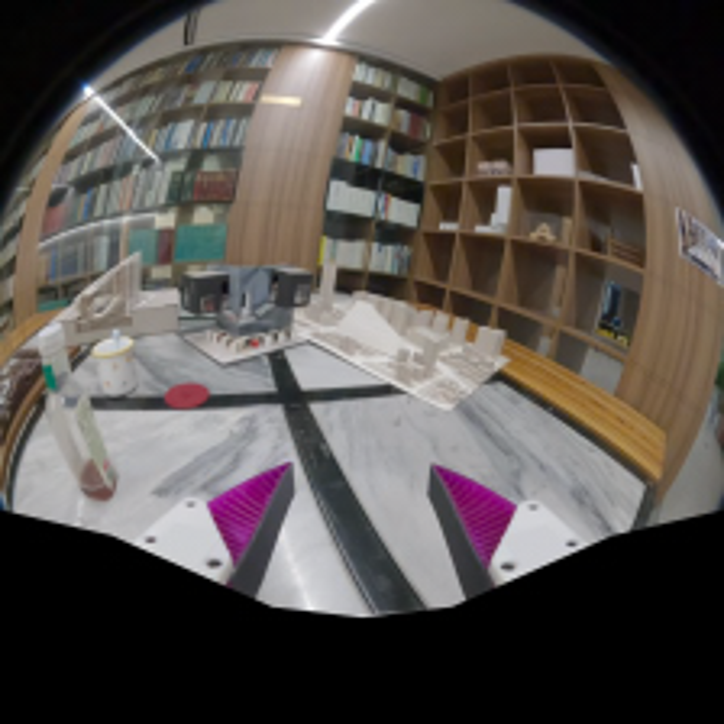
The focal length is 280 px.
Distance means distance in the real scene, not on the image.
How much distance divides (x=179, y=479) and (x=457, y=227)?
7.849ft

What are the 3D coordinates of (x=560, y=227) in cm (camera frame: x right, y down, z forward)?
(139.3, -93.6, 144.0)

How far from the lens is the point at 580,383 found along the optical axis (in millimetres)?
1093

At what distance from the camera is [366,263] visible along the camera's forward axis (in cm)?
237.8

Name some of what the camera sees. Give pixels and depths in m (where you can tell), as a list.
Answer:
- small red disc [185,395]: 0.436 m
- white marble table [389,454]: 0.398 m
- clear bottle-like vessel [79,428]

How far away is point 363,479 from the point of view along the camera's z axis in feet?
1.126

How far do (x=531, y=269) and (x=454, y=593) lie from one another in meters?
2.262

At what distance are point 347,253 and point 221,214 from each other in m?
1.124

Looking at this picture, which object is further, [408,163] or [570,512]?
[408,163]

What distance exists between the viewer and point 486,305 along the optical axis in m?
2.320

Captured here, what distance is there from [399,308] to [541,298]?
1727 mm

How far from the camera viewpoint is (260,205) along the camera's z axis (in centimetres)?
185.9

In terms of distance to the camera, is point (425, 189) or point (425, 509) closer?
point (425, 509)

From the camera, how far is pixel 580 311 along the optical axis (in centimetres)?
154.4

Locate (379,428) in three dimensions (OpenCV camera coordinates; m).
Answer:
(0.029, 0.111, 0.459)

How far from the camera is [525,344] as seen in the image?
2224 mm

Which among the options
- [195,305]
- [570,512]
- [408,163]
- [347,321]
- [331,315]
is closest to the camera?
[570,512]

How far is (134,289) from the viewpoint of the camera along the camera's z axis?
2.113ft
